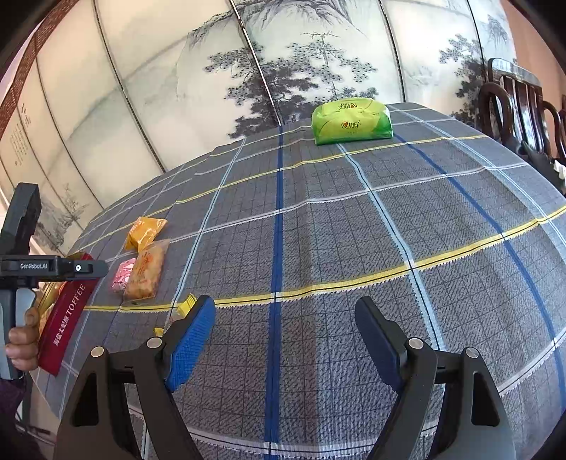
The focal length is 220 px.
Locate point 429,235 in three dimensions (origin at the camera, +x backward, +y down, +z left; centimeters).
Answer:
(-15.3, -0.4, -12.2)

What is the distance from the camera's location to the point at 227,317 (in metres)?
0.16

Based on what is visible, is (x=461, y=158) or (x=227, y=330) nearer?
(x=227, y=330)

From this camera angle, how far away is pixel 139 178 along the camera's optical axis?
773mm

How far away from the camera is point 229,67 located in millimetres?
517

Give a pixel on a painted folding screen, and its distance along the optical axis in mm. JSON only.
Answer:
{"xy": [283, 71], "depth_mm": 538}

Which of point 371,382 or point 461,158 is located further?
point 461,158

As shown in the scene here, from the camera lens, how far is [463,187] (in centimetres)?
17.7

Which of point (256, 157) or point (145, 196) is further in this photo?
point (145, 196)

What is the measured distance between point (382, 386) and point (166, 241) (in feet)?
0.94

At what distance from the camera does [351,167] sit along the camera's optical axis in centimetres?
26.2

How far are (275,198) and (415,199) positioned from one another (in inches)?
6.43

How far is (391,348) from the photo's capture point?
0.07 meters

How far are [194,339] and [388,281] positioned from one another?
0.421 feet

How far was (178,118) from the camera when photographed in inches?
24.56

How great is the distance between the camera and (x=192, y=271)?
0.21 meters

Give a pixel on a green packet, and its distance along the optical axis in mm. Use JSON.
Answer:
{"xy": [352, 122], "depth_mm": 302}

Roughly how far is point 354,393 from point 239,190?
11.46 inches

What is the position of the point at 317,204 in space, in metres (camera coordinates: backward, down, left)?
(-0.227, -0.038, -0.036)
